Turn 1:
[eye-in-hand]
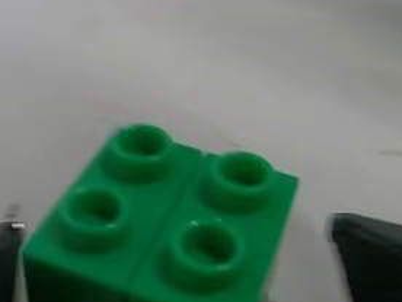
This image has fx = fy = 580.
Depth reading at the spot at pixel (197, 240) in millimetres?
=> 85
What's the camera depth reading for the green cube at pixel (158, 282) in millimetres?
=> 77
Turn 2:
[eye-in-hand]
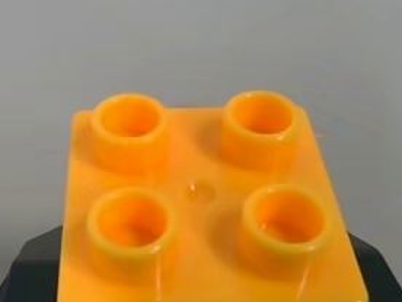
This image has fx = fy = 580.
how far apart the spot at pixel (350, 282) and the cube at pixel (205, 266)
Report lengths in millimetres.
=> 16
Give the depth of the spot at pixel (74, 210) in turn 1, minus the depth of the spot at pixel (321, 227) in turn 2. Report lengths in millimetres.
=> 22
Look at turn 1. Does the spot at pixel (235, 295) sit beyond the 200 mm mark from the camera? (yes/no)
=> No.
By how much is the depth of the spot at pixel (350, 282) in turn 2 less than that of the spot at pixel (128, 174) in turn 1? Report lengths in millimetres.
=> 29
